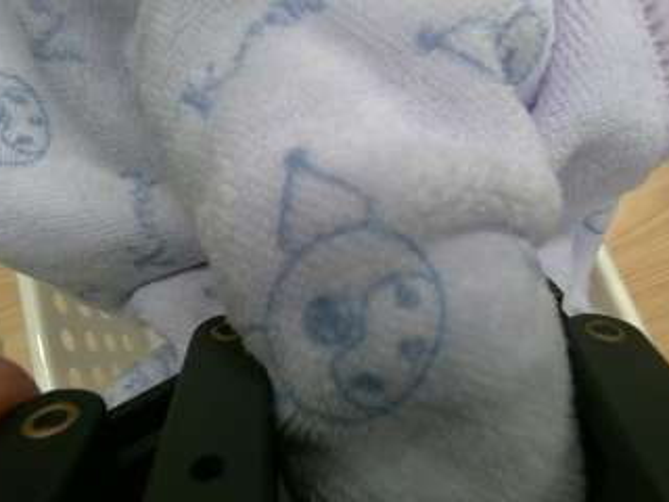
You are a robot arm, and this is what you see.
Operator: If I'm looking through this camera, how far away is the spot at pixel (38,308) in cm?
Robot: 16.5
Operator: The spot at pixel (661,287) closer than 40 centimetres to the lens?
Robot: yes
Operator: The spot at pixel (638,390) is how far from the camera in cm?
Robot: 6.2
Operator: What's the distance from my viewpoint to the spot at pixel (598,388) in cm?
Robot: 6.4
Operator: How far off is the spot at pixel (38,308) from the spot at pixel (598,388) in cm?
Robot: 17.7
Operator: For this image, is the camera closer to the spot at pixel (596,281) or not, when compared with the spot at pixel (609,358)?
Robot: no
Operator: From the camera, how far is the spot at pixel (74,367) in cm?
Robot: 17.3
